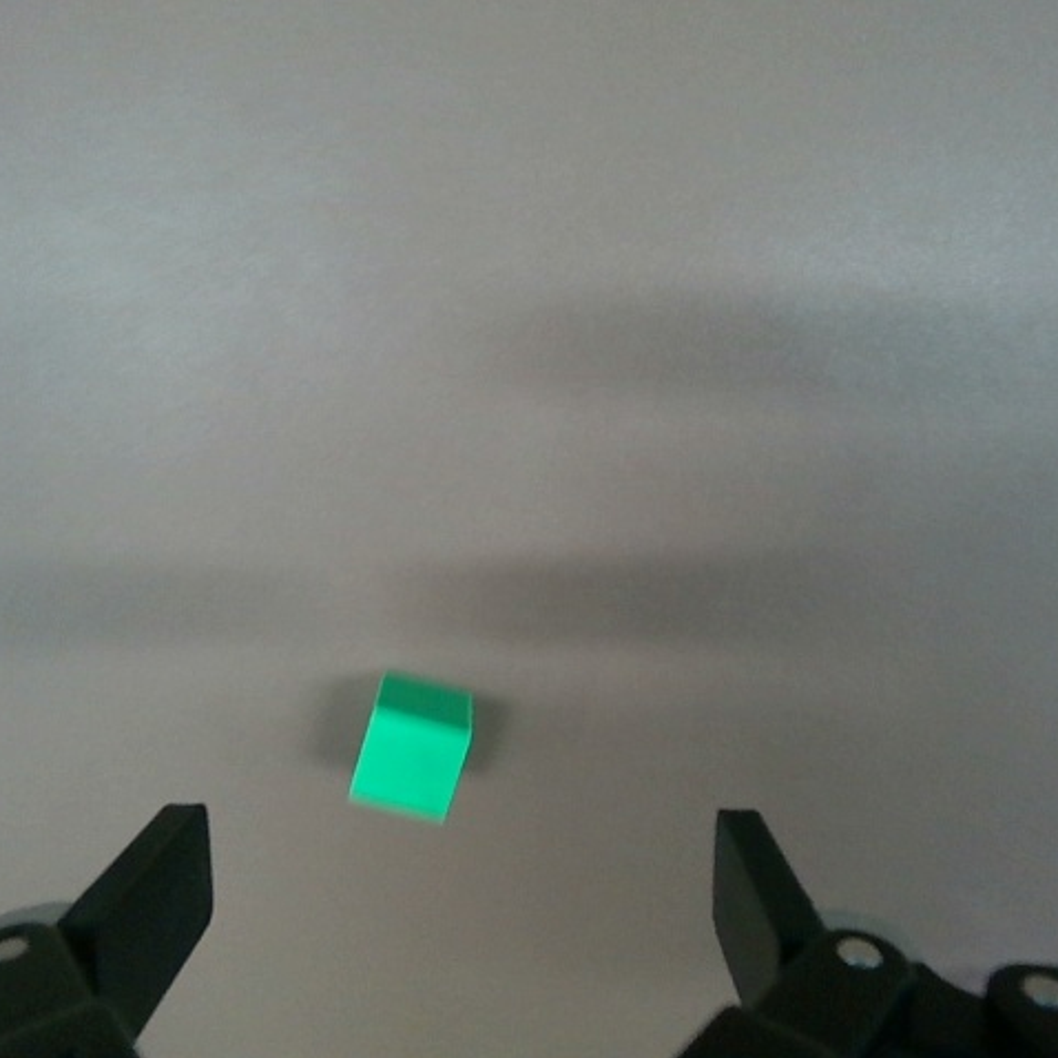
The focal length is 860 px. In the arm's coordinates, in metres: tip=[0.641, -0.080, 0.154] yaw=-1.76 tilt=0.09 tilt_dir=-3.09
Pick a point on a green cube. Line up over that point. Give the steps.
Green cube: pixel (419, 727)
Going straight down, the gripper lands at: (481, 634)
Gap right in the image: about -0.022 m
Gap up in the image: about -0.026 m
Image right, in the arm's axes = (cos(yaw), sin(yaw)) = (cos(-1.76), sin(-1.76)) = (-0.188, -0.982)
Image up, in the arm's axes = (-sin(yaw), cos(yaw)) = (0.982, -0.188)
Move = gap right * image right + gap up * image up = -0.022 * (-0.188, -0.982) + (-0.026) * (0.982, -0.188) = (-0.021, 0.026) m
New position = tip + move = (0.641, -0.080) + (-0.021, 0.026) = (0.620, -0.054) m
Distance to move = sqrt((-0.021)^2 + 0.026^2) = 0.033 m
Lined up before moving (within 0.02 m)? 0.033 >= 0.02, so no
